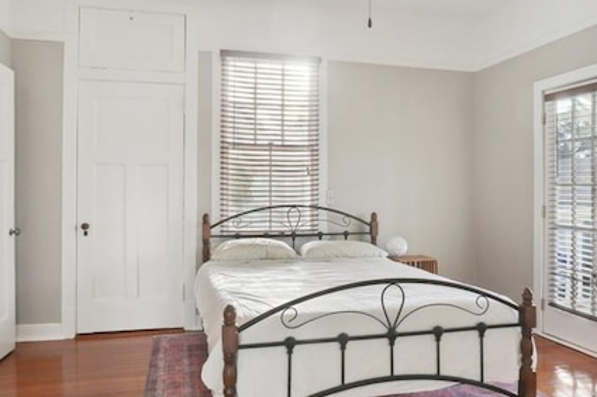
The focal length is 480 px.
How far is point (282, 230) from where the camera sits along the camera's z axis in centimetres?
457

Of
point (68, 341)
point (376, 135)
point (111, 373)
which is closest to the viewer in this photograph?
point (111, 373)

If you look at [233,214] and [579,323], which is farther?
[233,214]

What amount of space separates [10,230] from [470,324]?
3.43 meters

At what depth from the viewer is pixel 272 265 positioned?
3.79 meters

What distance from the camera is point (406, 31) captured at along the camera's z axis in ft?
16.0

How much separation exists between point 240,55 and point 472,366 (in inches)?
129

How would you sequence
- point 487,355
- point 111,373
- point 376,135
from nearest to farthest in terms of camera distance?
point 487,355
point 111,373
point 376,135

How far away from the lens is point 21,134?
4.04 metres

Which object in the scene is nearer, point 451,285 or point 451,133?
point 451,285

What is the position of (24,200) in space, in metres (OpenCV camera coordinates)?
(-2.28, 0.02, 4.05)

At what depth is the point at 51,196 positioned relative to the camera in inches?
161

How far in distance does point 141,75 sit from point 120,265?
1.68 metres

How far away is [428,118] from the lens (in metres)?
4.97

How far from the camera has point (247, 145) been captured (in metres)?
4.50

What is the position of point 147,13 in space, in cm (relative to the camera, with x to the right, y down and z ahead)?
(-133, -163, 427)

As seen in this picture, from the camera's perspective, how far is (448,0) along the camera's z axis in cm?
449

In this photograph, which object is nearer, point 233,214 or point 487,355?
point 487,355

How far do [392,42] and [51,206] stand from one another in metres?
3.51

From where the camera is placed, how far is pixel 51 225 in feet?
13.4

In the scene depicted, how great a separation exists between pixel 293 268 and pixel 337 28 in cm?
244

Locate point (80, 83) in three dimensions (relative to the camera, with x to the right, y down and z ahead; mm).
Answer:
(-1857, -981, 4155)

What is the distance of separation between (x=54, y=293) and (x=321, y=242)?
7.58ft
